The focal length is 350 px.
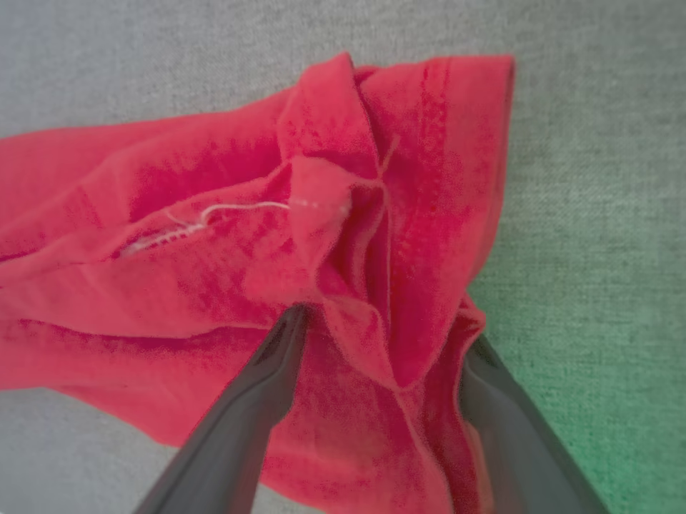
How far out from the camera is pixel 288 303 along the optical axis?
3.86 inches

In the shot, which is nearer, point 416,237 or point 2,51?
point 416,237

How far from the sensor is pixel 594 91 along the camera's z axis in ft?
0.253

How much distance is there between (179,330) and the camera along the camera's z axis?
0.344ft

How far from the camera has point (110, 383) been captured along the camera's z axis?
5.18 inches

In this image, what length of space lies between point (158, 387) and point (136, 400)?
1.7 centimetres

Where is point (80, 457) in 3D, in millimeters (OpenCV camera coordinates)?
(-124, 95, 171)

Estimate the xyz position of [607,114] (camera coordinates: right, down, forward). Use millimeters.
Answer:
(61, -33, 76)

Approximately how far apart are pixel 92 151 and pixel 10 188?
0.055 m

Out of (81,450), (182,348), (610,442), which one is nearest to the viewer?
(610,442)

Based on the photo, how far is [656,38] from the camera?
0.072 metres

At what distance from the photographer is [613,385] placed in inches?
3.04

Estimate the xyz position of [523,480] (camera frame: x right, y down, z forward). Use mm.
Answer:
(31, 39, 58)

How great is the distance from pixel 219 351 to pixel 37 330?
0.279 ft

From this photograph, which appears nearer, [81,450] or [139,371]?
[139,371]

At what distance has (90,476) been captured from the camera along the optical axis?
0.171 m

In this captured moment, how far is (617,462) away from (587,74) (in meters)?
0.093

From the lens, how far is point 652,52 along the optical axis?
72 mm

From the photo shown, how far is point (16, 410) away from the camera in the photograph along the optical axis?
0.628 feet

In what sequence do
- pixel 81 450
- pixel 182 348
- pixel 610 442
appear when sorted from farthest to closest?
1. pixel 81 450
2. pixel 182 348
3. pixel 610 442

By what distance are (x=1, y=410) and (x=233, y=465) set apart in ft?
0.725

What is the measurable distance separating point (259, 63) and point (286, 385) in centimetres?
9.8
